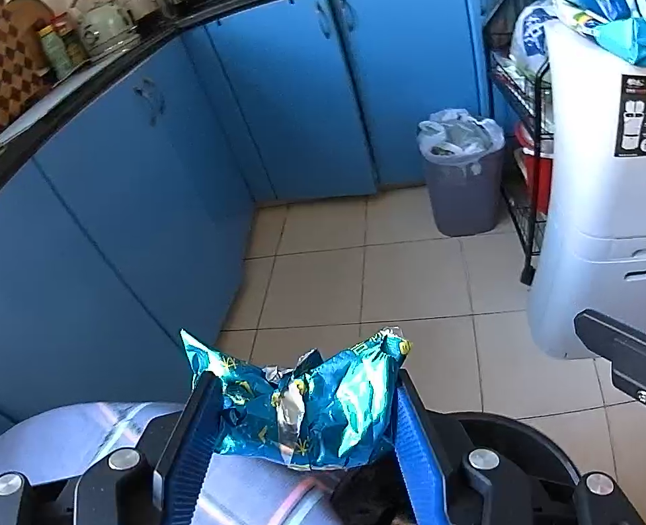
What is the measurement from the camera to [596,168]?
1.715 feet

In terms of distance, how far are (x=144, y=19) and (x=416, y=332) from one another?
144.4 centimetres

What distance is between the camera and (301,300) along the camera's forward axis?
1192 millimetres

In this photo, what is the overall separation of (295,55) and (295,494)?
3.741 feet

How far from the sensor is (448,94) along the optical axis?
1.13m

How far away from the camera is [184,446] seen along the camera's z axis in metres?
0.08

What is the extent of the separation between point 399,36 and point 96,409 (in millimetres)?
1137

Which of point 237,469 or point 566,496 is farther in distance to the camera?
point 237,469

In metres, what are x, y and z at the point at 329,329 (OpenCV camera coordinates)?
(0.018, 0.180, 1.092)

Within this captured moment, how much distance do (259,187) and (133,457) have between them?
144.4 centimetres

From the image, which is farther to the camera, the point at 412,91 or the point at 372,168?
the point at 372,168

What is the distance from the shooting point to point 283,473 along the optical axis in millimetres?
247

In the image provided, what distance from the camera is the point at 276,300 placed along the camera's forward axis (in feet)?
3.98

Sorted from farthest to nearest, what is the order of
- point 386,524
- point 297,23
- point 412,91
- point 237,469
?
point 412,91, point 297,23, point 386,524, point 237,469

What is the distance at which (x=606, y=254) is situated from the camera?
61.7 cm

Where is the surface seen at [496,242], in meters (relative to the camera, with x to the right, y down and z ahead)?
(0.521, -0.065, 1.152)

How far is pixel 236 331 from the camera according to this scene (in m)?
1.16
